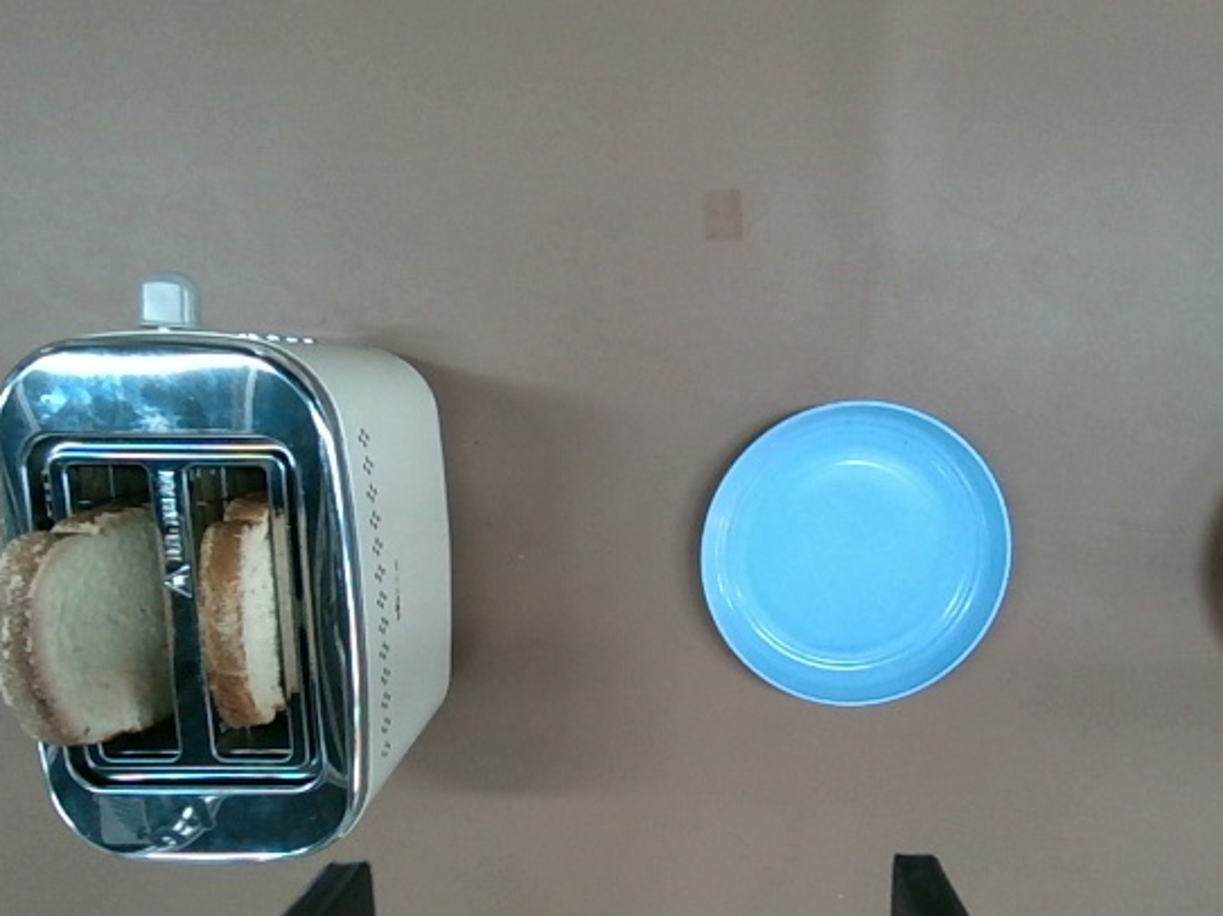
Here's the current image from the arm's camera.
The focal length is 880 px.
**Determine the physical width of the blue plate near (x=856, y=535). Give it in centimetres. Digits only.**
19.8

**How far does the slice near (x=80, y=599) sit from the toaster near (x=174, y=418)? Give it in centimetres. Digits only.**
8.6

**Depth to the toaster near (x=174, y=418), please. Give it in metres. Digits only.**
0.374

